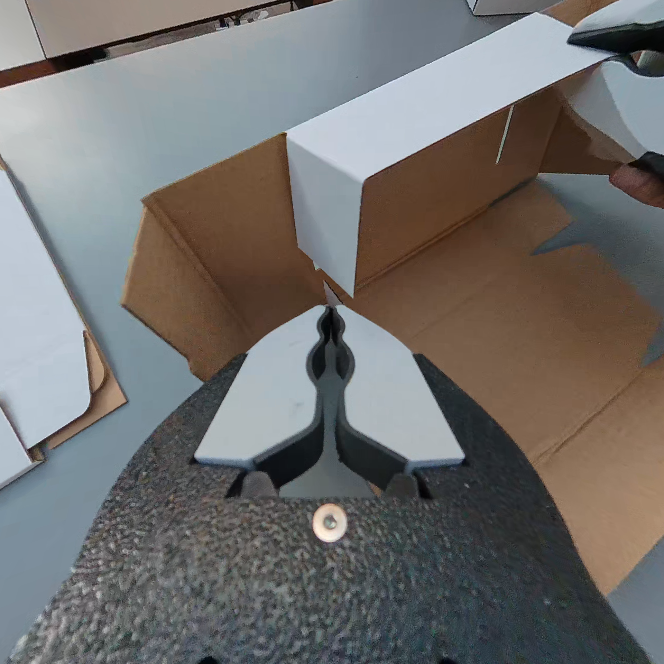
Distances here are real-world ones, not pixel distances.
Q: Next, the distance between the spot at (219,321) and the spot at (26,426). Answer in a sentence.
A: It comes to 138 mm.
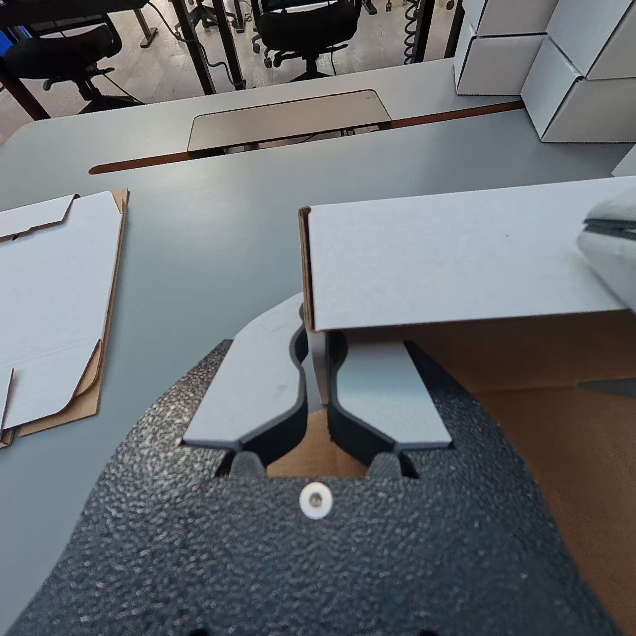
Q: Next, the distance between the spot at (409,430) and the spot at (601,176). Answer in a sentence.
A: It comes to 342 mm.
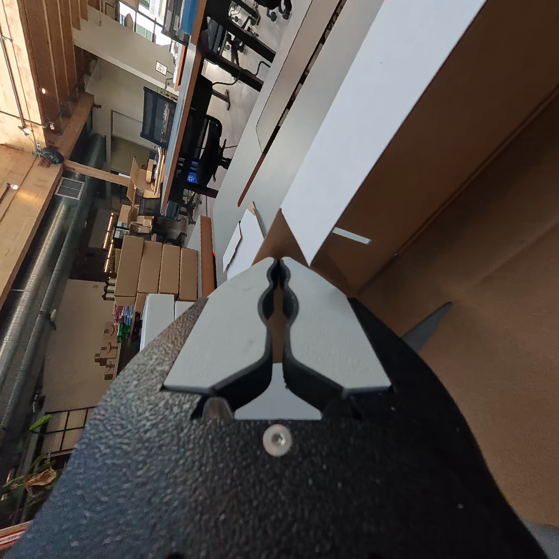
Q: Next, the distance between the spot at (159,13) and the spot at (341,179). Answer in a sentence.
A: It comes to 6099 mm.
